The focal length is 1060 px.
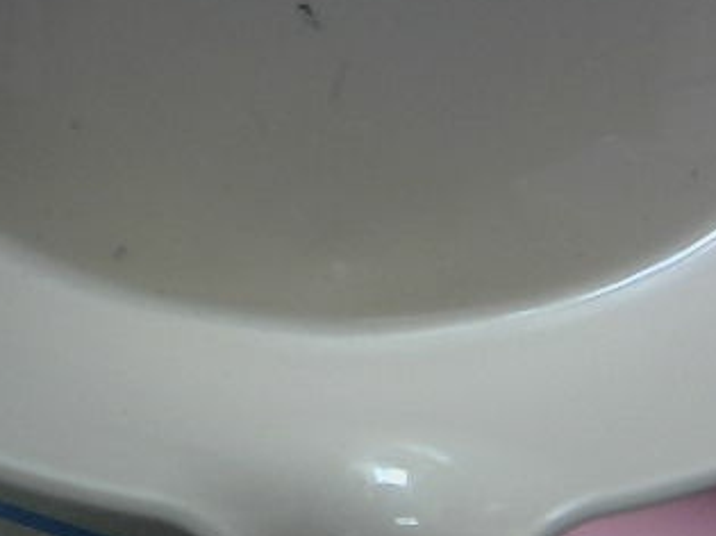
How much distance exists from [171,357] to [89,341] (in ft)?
0.043

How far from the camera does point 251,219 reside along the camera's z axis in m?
0.178

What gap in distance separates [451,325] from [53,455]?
0.070 metres

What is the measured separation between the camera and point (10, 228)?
17.6 cm

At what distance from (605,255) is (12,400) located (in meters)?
0.098

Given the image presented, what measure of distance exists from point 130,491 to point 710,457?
3.06 inches

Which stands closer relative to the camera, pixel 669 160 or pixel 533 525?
pixel 533 525

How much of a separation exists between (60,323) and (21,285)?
1.1cm

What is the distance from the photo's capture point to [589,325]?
0.571 feet

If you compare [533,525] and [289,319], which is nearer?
[533,525]

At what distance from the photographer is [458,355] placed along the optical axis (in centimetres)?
17.2

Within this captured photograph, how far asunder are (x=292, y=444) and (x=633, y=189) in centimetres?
7.3

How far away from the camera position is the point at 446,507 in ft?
0.468

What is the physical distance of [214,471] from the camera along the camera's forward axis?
147 millimetres

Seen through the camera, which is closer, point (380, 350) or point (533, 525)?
point (533, 525)

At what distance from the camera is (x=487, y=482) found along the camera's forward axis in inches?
5.75

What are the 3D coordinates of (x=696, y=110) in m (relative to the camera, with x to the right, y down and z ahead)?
(0.056, -0.026, 0.180)

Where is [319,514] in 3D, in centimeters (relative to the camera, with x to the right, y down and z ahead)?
(-0.5, 3.3, 14.3)

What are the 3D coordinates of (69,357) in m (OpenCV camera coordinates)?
(-0.045, 0.014, 0.162)

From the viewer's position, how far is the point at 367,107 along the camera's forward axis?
17.7 centimetres

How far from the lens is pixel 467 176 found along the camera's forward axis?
0.179 m
